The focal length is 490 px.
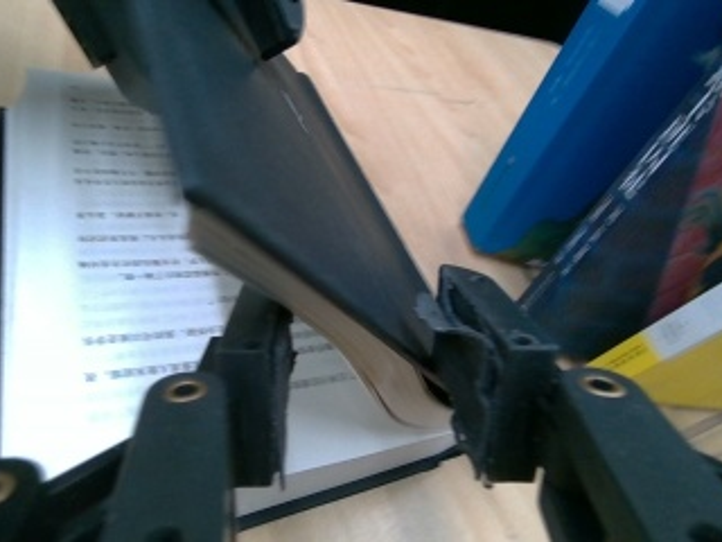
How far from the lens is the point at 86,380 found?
0.504 feet

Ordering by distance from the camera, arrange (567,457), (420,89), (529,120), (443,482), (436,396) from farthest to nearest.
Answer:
(420,89) > (529,120) > (443,482) > (436,396) > (567,457)

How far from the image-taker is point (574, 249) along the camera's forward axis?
0.663ft

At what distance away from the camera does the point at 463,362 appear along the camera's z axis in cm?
8.8

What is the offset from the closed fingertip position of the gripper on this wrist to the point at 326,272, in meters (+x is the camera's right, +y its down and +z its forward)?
(-0.006, -0.006, -0.038)

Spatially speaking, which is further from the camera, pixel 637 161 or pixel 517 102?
pixel 517 102

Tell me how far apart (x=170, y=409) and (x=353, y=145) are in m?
0.262

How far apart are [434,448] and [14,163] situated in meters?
0.212

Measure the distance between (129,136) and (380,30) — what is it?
0.288m

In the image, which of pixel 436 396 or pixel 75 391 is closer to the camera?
pixel 436 396

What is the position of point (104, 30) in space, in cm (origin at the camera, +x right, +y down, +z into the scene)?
(-5.8, -5.5, 10.7)

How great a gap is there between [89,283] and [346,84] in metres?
0.244

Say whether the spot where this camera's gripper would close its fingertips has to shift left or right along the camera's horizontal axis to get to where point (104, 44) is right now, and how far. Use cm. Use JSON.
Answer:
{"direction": "left", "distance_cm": 5.9}

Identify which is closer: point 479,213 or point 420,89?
point 479,213

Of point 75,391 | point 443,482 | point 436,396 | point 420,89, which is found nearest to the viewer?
point 436,396

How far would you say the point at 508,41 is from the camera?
21.09 inches

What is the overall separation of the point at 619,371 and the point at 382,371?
157 millimetres

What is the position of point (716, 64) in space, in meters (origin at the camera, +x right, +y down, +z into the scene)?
(0.109, -0.064, 0.159)

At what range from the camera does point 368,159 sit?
0.302 m

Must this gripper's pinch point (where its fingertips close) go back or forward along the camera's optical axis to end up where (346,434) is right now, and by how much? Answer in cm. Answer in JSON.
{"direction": "forward", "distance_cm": 5.3}

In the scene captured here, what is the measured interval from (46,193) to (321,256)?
17.6cm

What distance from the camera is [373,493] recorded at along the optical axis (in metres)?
0.169

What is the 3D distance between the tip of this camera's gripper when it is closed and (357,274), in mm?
24

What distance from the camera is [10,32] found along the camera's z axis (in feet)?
0.867

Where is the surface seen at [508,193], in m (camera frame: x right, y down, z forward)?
(0.073, -0.039, 0.249)

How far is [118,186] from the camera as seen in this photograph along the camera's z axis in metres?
0.212

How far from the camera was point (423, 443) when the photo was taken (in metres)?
0.176
